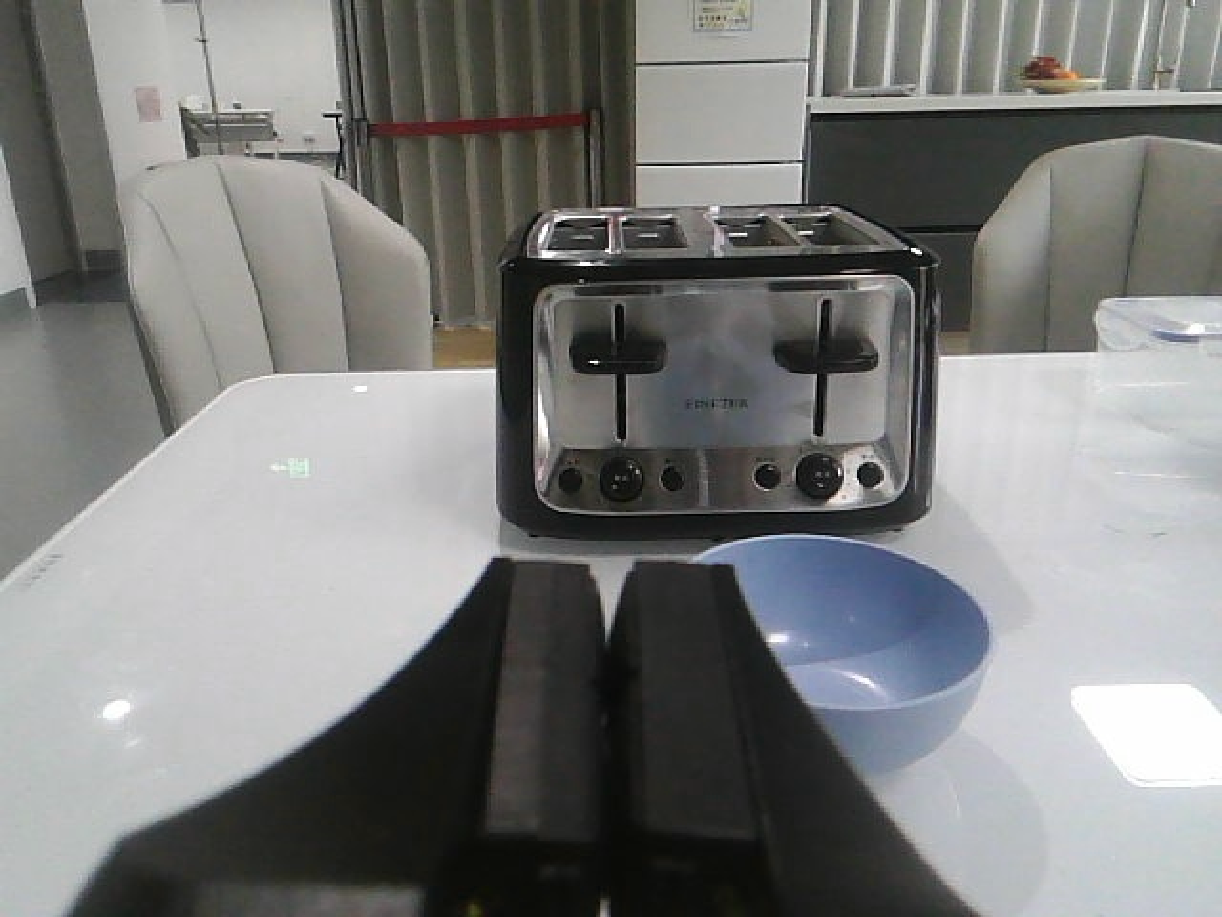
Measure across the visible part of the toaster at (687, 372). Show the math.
Real span ≈ 25.1 cm
Edge pixels: (497, 376), (936, 368)
Span in pixels = √((936 - 497)² + (376 - 368)²) = 439 px
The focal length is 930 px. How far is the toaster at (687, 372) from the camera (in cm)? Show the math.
Depth = focal length × real span / span in pixels = 930 × 25.1 / 439 = 53.2 cm
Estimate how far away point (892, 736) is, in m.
0.338
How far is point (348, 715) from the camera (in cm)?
8.2
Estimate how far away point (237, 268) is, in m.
1.557
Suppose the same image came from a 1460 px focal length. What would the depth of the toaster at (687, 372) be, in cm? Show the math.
Depth = focal length × real span / span in pixels = 1460 × 25.1 / 439 = 83.5 cm
